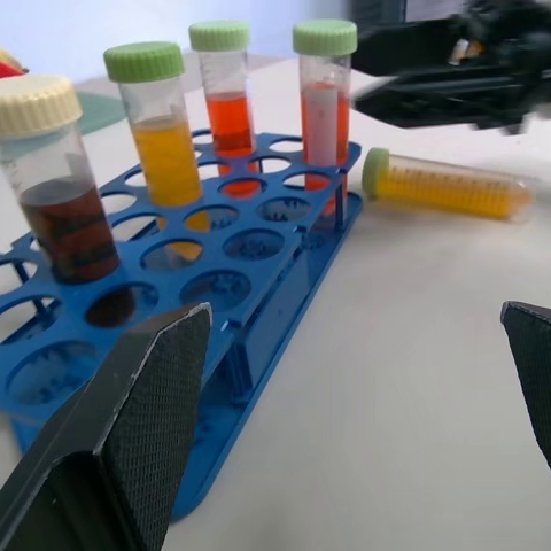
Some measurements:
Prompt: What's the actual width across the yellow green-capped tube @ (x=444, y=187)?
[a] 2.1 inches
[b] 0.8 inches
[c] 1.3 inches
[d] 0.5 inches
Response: c

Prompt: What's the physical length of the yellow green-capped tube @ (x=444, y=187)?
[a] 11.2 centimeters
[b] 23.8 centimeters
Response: a

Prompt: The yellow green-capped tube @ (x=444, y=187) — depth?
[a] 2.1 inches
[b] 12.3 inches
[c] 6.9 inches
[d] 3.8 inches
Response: b

